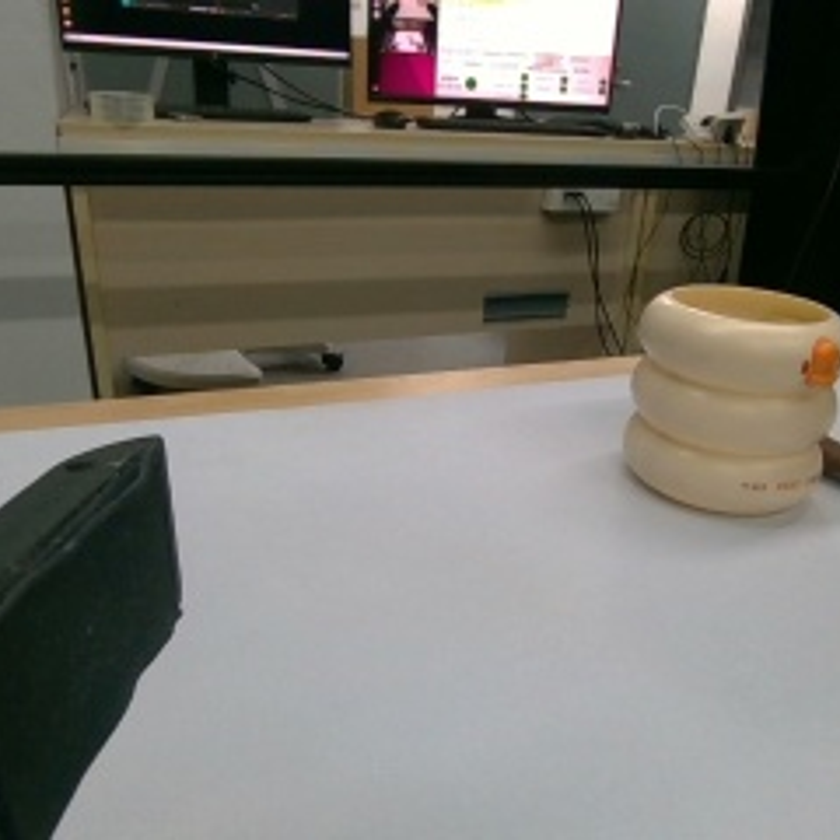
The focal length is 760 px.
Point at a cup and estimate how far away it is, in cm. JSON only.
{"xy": [747, 348], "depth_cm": 34.9}
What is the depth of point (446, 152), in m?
1.48
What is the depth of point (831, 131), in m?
1.40
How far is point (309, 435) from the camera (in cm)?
45.2
